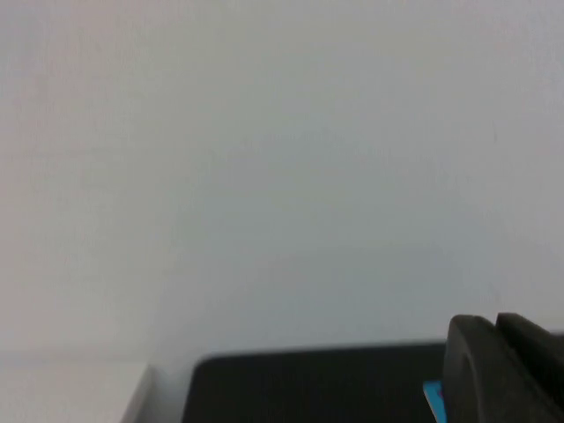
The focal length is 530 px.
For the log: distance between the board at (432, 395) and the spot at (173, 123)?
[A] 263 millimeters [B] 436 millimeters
[B]
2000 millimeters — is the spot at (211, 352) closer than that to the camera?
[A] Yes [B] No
[A]
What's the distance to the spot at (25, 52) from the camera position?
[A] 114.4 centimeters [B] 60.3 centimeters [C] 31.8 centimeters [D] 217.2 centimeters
[B]
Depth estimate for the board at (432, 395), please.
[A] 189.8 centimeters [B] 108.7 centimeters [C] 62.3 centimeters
[C]
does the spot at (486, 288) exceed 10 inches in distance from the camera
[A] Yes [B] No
[A]
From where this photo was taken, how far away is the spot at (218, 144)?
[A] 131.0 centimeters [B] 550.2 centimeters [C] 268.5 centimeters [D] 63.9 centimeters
[D]
